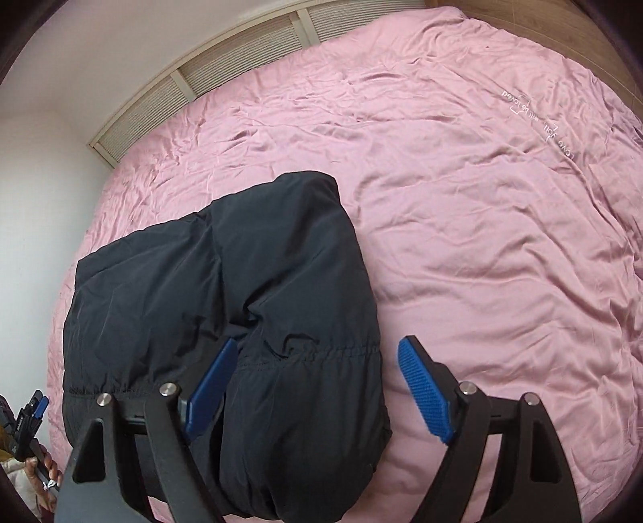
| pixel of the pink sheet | x=482, y=201 |
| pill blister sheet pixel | Not in this picture. |
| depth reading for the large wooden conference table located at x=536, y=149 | Not in the image. |
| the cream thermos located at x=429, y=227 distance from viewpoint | Not in view. |
